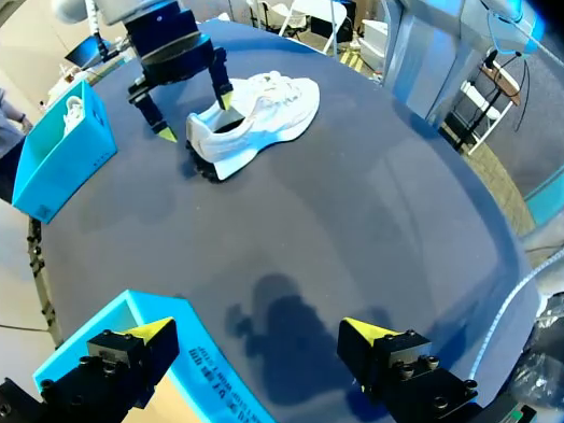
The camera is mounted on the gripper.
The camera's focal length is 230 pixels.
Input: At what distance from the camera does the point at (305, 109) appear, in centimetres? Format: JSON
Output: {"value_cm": 39.8}
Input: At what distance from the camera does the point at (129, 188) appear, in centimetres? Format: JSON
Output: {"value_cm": 39.3}
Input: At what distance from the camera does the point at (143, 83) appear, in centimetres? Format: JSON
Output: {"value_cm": 20.1}
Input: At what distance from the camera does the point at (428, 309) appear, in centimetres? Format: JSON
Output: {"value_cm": 29.1}
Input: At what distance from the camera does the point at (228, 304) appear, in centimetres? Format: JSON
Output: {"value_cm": 30.4}
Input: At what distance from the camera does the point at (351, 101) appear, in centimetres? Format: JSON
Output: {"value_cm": 47.2}
